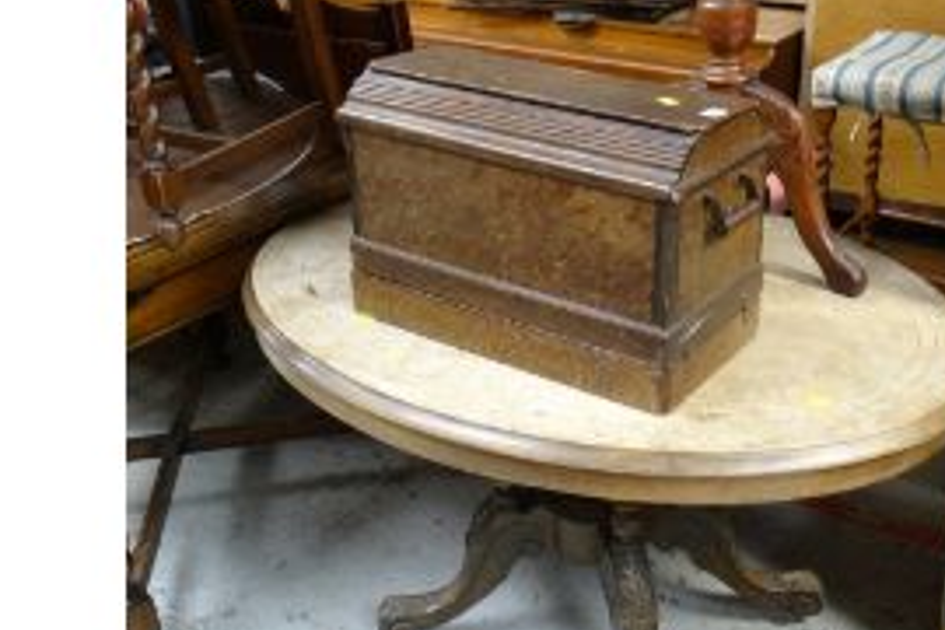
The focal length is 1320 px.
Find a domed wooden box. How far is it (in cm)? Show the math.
Pixel: (558, 218)
Endpoints: (351, 148), (757, 285)
Apparent size = √((757 − 351)² + (285 − 148)²) = 428 px
Real size ≈ 57.0 cm
Distance = focal length × real size / apparent size = 1320 × 57.0 / 428 = 175.8 cm
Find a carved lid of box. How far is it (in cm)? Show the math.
Pixel: (558, 120)
Endpoints: (351, 89), (764, 148)
Apparent size = √((764 − 351)² + (148 − 89)²) = 417 px
Real size ≈ 55.0 cm
Distance = focal length × real size / apparent size = 1320 × 55.0 / 417 = 174.1 cm
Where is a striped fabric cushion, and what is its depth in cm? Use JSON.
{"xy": [922, 78], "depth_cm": 237.3}
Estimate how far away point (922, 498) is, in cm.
260.3
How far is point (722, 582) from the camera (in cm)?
230.9
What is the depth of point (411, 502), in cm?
260.9
